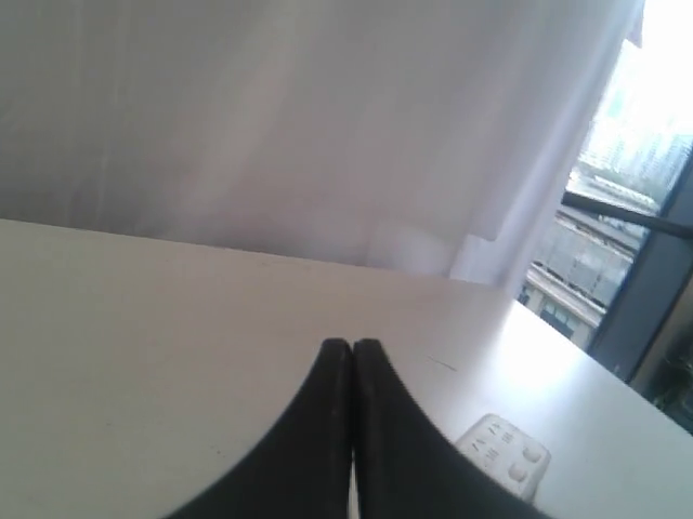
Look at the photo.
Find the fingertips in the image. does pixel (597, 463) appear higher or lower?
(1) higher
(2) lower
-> (2) lower
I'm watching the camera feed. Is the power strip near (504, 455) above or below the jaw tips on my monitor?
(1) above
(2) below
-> (2) below
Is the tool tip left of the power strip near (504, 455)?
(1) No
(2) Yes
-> (2) Yes
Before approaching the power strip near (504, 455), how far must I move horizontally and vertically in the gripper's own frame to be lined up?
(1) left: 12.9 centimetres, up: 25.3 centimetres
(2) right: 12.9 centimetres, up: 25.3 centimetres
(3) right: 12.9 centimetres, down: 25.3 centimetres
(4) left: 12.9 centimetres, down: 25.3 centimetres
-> (3) right: 12.9 centimetres, down: 25.3 centimetres
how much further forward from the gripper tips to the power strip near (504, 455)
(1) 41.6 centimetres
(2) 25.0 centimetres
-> (2) 25.0 centimetres
